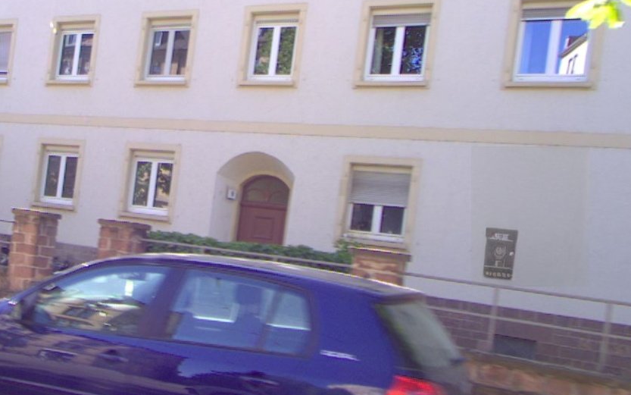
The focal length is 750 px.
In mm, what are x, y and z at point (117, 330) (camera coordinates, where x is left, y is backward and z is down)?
(1192, -4375, 772)

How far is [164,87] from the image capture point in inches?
673

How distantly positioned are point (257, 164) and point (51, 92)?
19.5ft

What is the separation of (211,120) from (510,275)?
683 cm

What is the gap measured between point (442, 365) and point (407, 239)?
1064cm

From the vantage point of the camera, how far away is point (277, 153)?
15.9 m

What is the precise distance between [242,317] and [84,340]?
41.8 inches

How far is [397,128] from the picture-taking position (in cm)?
1517

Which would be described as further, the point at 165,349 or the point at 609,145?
the point at 609,145

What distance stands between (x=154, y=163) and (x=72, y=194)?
4247 mm

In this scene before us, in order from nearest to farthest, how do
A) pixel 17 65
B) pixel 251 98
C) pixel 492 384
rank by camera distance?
pixel 492 384
pixel 251 98
pixel 17 65

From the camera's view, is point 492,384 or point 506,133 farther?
point 506,133

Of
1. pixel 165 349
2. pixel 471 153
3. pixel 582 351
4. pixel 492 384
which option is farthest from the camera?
pixel 471 153

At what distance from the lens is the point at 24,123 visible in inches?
724

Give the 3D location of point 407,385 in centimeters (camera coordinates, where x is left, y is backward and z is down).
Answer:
(-46, -405, 95)

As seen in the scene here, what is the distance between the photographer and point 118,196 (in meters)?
17.2

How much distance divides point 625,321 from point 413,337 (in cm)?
1046

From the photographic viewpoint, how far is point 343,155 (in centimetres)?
1549

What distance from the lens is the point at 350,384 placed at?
3.87 metres

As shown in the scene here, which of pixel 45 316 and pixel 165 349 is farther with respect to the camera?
pixel 45 316

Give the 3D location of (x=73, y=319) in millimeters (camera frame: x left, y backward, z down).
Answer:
(1543, -4579, 750)

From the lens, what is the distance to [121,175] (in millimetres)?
17196

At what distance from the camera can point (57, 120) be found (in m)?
18.0
